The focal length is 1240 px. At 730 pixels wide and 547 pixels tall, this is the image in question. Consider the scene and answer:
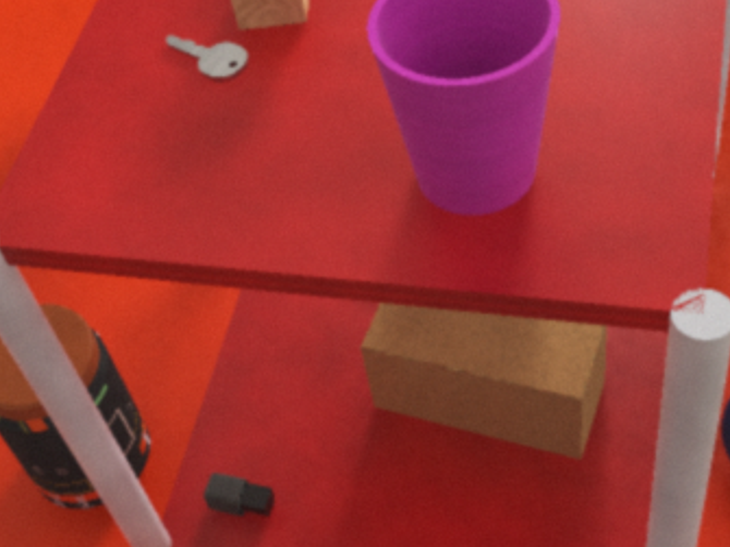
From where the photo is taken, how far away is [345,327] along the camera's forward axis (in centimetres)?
79.4

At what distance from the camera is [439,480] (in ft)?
2.36

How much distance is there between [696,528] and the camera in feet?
1.77

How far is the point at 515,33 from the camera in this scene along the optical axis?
45.5cm

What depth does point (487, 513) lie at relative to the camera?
702mm

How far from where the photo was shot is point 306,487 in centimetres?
72.7

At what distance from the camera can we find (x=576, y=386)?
0.67 metres

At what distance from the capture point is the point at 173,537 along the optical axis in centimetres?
71.7

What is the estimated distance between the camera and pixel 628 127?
48.8cm
